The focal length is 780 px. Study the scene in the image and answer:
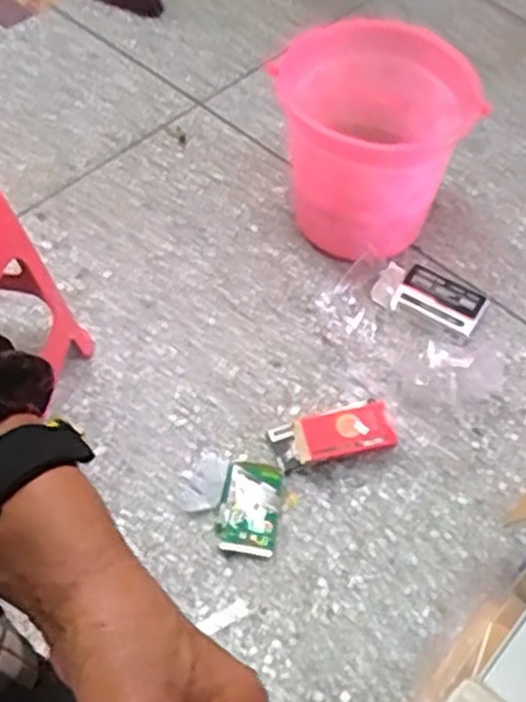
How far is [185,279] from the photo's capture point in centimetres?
139.0

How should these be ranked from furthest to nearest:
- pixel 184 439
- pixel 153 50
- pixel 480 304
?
pixel 153 50, pixel 480 304, pixel 184 439

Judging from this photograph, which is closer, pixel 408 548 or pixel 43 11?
pixel 408 548

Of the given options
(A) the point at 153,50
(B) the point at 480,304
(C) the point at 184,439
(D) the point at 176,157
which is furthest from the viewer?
(A) the point at 153,50

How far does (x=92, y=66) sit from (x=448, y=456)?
1.102 meters

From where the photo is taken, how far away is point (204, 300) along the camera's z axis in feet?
4.495

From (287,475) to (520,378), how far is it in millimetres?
446

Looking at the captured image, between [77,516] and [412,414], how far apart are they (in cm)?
98.8

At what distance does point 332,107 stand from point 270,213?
0.760 feet

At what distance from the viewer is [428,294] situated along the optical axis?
4.421ft

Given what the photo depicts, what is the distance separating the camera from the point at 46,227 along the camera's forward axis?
1.438m

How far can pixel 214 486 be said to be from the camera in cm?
115.8

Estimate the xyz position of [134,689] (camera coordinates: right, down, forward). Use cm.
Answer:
(-4.5, 11.9, 27.6)

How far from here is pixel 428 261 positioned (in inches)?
57.04

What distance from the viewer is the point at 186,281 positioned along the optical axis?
1.389m

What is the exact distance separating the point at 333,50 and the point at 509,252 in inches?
19.21

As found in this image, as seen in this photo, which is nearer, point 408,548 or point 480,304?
point 408,548

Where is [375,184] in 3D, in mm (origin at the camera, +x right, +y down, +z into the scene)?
(171, -253, 1185)

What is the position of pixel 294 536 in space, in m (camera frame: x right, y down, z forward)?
(0.046, 0.267, 1.125)

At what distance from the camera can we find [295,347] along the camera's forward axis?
1326 millimetres

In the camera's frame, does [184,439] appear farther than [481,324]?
No

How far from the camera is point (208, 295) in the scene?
1372 millimetres

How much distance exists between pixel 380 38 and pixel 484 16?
30.47 inches
